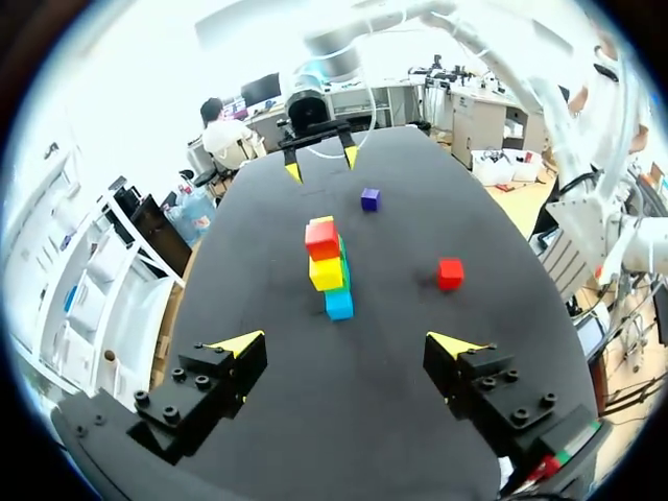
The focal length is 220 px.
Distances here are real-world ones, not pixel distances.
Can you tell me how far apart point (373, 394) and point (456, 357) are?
176 mm

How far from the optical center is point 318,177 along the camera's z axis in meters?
0.541

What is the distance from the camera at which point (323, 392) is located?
22.4cm

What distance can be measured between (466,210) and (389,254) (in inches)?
7.50

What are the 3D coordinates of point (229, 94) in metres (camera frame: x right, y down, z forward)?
(-1.502, -2.103, 1.999)

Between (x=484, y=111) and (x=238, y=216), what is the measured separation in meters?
2.076

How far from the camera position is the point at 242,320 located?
30.7 cm

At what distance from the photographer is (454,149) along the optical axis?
1.912 m

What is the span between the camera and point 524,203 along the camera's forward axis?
1.408m

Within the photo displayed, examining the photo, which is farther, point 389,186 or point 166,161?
point 166,161

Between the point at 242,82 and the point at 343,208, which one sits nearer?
the point at 343,208

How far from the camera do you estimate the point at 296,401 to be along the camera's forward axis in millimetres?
220

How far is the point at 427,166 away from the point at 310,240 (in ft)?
1.398

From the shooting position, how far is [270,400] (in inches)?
8.77

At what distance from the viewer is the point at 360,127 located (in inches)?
90.36

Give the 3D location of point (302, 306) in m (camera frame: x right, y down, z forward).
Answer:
(-0.061, 0.074, 0.309)

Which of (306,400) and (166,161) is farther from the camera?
(166,161)

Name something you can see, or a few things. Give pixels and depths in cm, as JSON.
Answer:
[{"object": "purple cube", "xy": [371, 199], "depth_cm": 39.9}, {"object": "loose red cube", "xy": [449, 273], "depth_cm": 26.5}]
